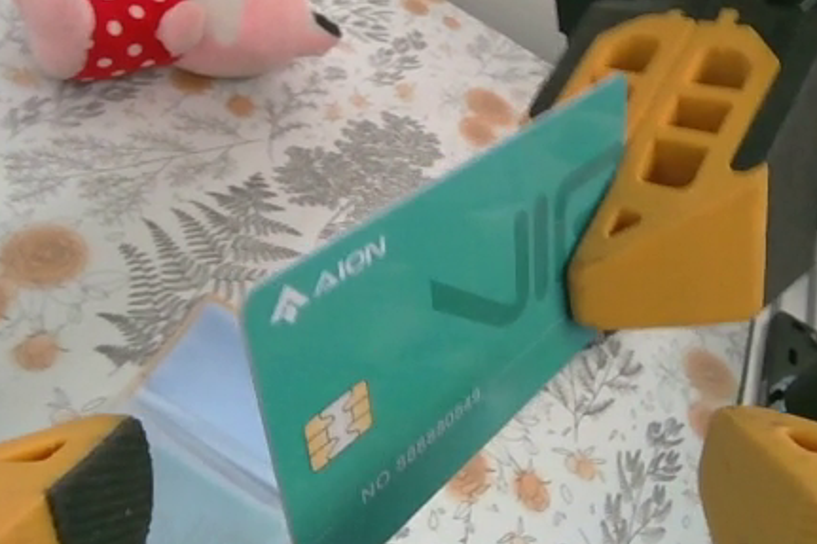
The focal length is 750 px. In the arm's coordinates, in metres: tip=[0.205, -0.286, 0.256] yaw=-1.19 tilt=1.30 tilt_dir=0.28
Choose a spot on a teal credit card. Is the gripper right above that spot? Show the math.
Teal credit card: at (435, 344)
Going straight down, the gripper lands at: (383, 503)
Error right in the image ≈ 0.003 m
Error up in the image ≈ 0.018 m
Image right, in the arm's axes = (cos(yaw), sin(yaw)) = (cos(-1.19), sin(-1.19)) = (0.372, -0.928)
Image up, in the arm's axes = (-sin(yaw), cos(yaw)) = (0.928, 0.372)
Move = error right · image right + error up · image up = 0.003 · (0.372, -0.928) + 0.018 · (0.928, 0.372) = (0.018, 0.004) m
Goal = tip + move = (0.205, -0.286) + (0.018, 0.004) = (0.223, -0.282) m
Distance to move = √(0.018² + 0.004²) = 0.018 m
Lined up (within 0.02 m)? 0.018 < 0.02, so yes
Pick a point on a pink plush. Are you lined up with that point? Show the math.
Pink plush: at (171, 21)
Going straight down, the gripper lands at: (383, 503)
Error right in the image ≈ -0.092 m
Error up in the image ≈ 0.350 m
Image right, in the arm's axes = (cos(yaw), sin(yaw)) = (cos(-1.19), sin(-1.19)) = (0.372, -0.928)
Image up, in the arm's axes = (-sin(yaw), cos(yaw)) = (0.928, 0.372)
Move = error right · image right + error up · image up = -0.092 · (0.372, -0.928) + 0.350 · (0.928, 0.372) = (0.291, 0.216) m
Goal = tip + move = (0.205, -0.286) + (0.291, 0.216) = (0.496, -0.070) m
Distance to move = √(0.291² + 0.216²) = 0.362 m
Lined up (within 0.02 m)? 0.362 ≥ 0.02, so no
